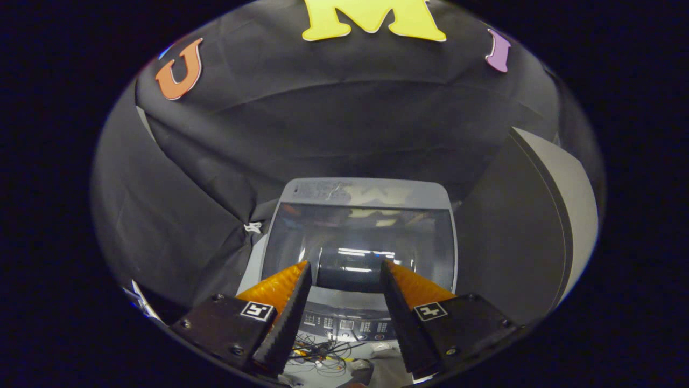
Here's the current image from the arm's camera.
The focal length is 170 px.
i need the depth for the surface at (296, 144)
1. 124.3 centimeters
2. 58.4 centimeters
2.
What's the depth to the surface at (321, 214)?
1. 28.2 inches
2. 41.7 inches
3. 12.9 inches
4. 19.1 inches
3.
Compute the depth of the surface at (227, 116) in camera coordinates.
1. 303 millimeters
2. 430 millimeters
2.
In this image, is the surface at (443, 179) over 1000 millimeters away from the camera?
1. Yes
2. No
2.
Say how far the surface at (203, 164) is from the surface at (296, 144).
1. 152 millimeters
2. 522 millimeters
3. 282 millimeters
2.
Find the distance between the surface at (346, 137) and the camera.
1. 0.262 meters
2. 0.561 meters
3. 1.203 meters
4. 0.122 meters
2.
